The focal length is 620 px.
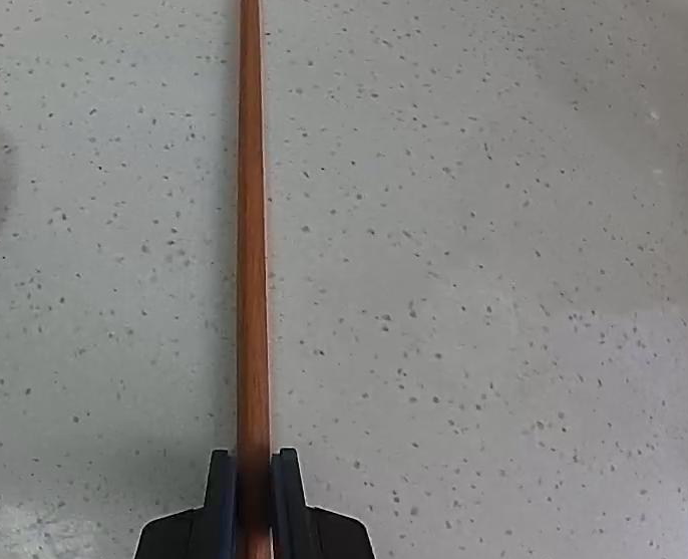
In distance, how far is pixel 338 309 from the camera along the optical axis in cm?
14.2

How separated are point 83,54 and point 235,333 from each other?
9.2 centimetres

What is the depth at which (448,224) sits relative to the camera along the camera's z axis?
152mm

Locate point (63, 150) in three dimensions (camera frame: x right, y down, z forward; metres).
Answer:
(-0.071, -0.035, 0.146)

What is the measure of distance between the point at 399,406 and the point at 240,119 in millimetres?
81

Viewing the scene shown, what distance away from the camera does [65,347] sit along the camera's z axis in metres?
0.131

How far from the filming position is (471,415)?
0.138m

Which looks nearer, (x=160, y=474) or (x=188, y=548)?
(x=188, y=548)

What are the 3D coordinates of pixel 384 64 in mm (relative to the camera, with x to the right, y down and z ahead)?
(13, -59, 165)

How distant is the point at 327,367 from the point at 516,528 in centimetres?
5.9

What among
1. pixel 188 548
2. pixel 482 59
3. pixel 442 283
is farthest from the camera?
pixel 482 59

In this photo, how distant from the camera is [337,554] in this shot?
88 mm

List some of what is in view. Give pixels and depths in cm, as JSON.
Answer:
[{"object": "brown chopstick", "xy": [252, 207], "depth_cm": 14.5}, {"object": "white counter", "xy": [500, 249], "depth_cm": 15.2}]

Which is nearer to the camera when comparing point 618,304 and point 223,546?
point 223,546

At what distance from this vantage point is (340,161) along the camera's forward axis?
0.504 ft

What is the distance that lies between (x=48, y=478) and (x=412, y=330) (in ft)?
0.296

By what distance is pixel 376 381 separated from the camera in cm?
13.8

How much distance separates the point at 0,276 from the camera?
0.134m
